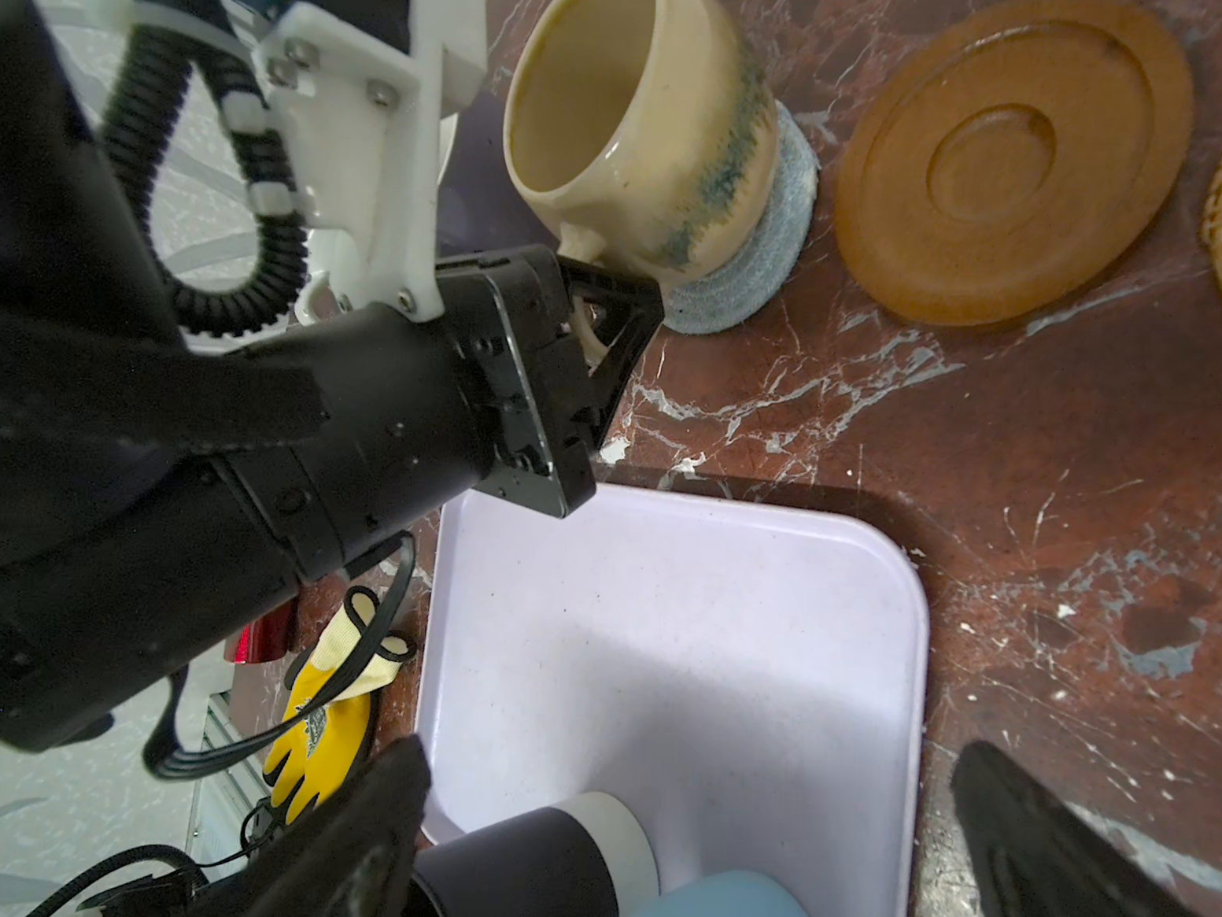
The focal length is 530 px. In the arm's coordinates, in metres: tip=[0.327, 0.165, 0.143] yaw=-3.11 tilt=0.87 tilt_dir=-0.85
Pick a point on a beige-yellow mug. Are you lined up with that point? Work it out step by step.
Beige-yellow mug: at (648, 123)
Going straight down, the gripper lands at: (886, 651)
Gap right in the picture ≈ -0.037 m
Gap up in the picture ≈ 0.160 m
Picture right, in the arm's axes = (cos(yaw), sin(yaw)) = (cos(-3.11), sin(-3.11)) = (-1.000, -0.032)
Picture up, in the arm's axes = (-sin(yaw), cos(yaw)) = (0.032, -1.000)
Move = gap right × picture right + gap up × picture up = -0.037 × (-1.000, -0.032) + 0.160 × (0.032, -1.000) = (0.042, -0.159) m
Goal = tip + move = (0.327, 0.165) + (0.042, -0.159) = (0.369, 0.006) m
Length of the move = √(0.042² + (-0.159)²) = 0.164 m
Lined up (within 0.02 m)? 0.164 ≥ 0.02, so no
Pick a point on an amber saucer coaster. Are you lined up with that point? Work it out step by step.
Amber saucer coaster: at (1010, 154)
Going straight down, the gripper lands at: (886, 651)
Gap right in the picture ≈ 0.054 m
Gap up in the picture ≈ 0.163 m
Picture right, in the arm's axes = (cos(yaw), sin(yaw)) = (cos(-3.11), sin(-3.11)) = (-1.000, -0.032)
Picture up, in the arm's axes = (-sin(yaw), cos(yaw)) = (0.032, -1.000)
Move = gap right × picture right + gap up × picture up = 0.054 × (-1.000, -0.032) + 0.163 × (0.032, -1.000) = (-0.049, -0.165) m
Goal = tip + move = (0.327, 0.165) + (-0.049, -0.165) = (0.278, 0.000) m
Length of the move = √((-0.049)² + (-0.165)²) = 0.172 m
Lined up (within 0.02 m)? 0.172 ≥ 0.02, so no
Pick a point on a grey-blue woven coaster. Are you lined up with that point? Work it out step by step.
Grey-blue woven coaster: at (754, 268)
Going straight down, the gripper lands at: (886, 651)
Gap right in the picture ≈ -0.047 m
Gap up in the picture ≈ 0.154 m
Picture right, in the arm's axes = (cos(yaw), sin(yaw)) = (cos(-3.11), sin(-3.11)) = (-1.000, -0.032)
Picture up, in the arm's axes = (-sin(yaw), cos(yaw)) = (0.032, -1.000)
Move = gap right × picture right + gap up × picture up = -0.047 × (-1.000, -0.032) + 0.154 × (0.032, -1.000) = (0.052, -0.152) m
Goal = tip + move = (0.327, 0.165) + (0.052, -0.152) = (0.379, 0.013) m
Length of the move = √(0.052² + (-0.152)²) = 0.161 m
Lined up (within 0.02 m)? 0.161 ≥ 0.02, so no
